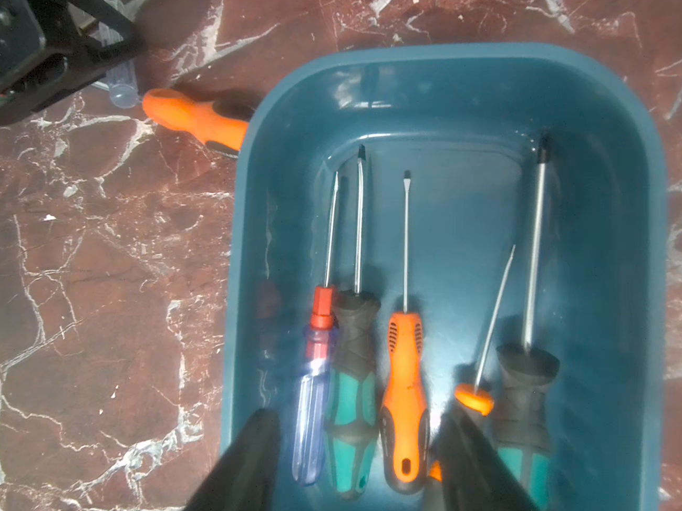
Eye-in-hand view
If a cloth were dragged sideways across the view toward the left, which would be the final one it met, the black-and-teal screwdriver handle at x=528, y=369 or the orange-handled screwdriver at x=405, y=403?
the orange-handled screwdriver
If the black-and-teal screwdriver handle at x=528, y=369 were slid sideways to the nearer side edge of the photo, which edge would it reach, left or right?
right
